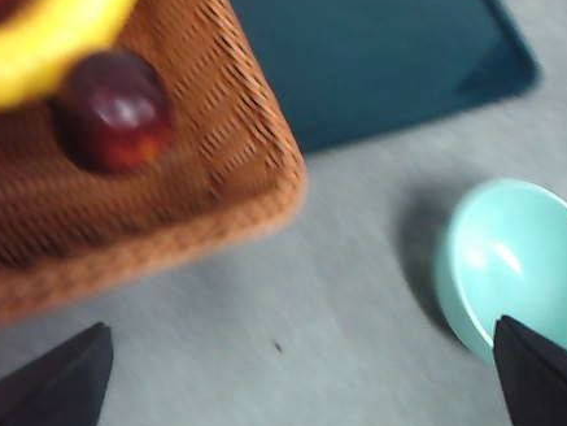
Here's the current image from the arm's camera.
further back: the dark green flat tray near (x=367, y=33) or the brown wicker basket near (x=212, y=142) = dark green flat tray
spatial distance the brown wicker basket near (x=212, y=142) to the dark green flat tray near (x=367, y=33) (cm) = 17
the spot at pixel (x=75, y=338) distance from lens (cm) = 11
